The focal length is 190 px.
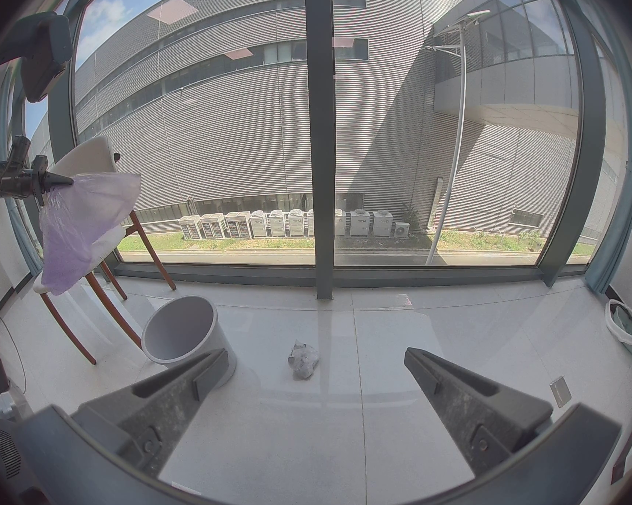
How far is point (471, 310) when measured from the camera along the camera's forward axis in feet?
2.208

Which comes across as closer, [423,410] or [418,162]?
[423,410]

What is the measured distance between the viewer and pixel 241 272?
875mm

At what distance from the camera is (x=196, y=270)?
2.945ft

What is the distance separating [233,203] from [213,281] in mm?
405

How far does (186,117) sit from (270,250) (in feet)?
2.255

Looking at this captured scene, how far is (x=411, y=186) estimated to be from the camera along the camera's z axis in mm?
694

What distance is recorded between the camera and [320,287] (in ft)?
2.460

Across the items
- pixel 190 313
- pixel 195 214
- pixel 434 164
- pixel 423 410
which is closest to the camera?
pixel 423 410

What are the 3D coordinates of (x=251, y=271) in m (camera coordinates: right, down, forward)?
(-0.306, 0.090, 0.878)

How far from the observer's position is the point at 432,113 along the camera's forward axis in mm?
533

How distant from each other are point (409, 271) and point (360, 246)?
0.886 feet

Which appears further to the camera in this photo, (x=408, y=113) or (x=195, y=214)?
(x=195, y=214)

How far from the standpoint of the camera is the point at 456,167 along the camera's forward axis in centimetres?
62.7

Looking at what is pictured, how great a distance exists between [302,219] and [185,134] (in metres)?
0.613

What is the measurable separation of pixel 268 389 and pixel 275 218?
63.3cm

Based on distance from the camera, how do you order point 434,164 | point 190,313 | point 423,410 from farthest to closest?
1. point 434,164
2. point 190,313
3. point 423,410

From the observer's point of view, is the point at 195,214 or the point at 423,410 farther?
the point at 195,214

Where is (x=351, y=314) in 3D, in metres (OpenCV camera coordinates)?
(0.141, 0.243, 0.718)

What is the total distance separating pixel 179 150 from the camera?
25.55 inches

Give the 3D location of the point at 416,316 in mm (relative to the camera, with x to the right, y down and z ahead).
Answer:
(404, 253, 686)

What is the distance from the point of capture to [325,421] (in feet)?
1.322

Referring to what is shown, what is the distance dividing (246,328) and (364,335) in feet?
1.445
